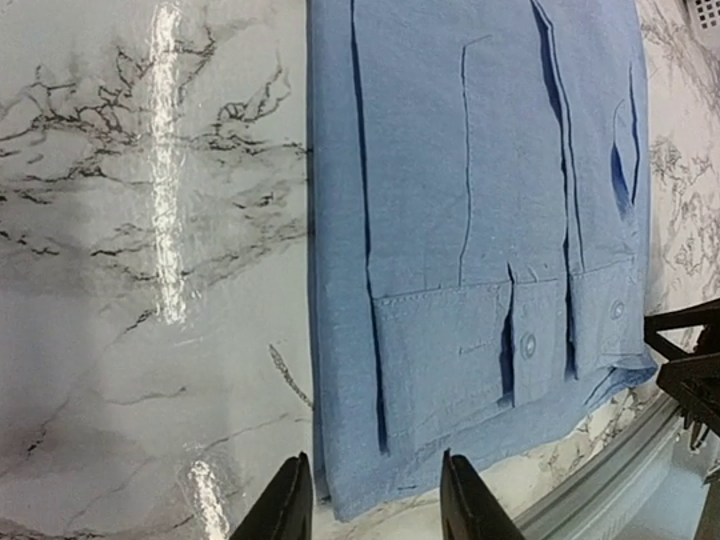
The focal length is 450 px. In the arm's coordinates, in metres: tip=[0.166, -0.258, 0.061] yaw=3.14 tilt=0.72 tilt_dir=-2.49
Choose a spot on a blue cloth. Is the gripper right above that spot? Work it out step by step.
Blue cloth: pixel (478, 94)
Going straight down, the gripper lands at: (281, 406)
Offset right in the picture ≈ 0.086 m
Offset up in the picture ≈ 0.113 m
Picture right, in the arm's axes = (cos(yaw), sin(yaw)) = (cos(3.14), sin(3.14)) = (-1.000, 0.002)
Picture up, in the arm's axes = (-sin(yaw), cos(yaw)) = (-0.002, -1.000)
Move = offset right * picture right + offset up * picture up = 0.086 * (-1.000, 0.002) + 0.113 * (-0.002, -1.000) = (-0.086, -0.113) m
Target = tip + move = (0.166, -0.258) + (-0.086, -0.113) = (0.080, -0.371) m
Length of the move = sqrt((-0.086)^2 + (-0.113)^2) = 0.142 m
Lined up (within 0.02 m)? 0.142 >= 0.02, so no
